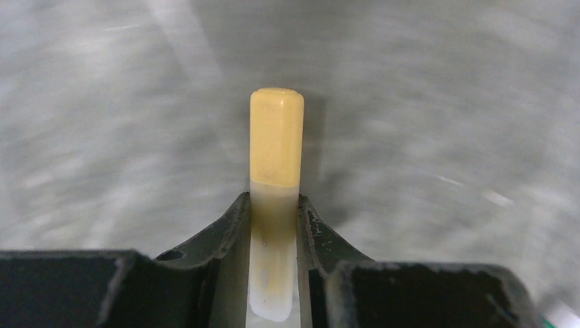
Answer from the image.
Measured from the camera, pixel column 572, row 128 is 14.6 cm away.
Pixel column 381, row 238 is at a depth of 16.1 cm.
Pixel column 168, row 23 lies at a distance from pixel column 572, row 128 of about 20.0 cm.
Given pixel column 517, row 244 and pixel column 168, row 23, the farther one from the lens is pixel column 517, row 244.
